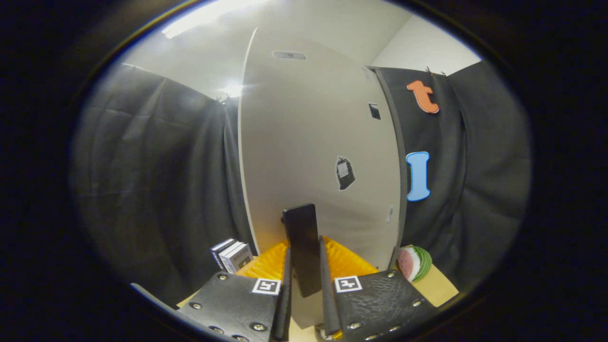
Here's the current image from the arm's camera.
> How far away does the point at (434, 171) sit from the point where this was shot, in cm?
67.1 centimeters.
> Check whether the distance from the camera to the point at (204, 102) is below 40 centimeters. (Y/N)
N
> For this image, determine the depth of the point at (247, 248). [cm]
I'd say 61.5 centimeters.
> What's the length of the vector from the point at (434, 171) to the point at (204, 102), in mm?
Close to 1518 millimeters.
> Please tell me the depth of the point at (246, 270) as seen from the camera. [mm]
Depth: 81 millimeters.
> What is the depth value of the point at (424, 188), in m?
Maybe 0.699 meters.
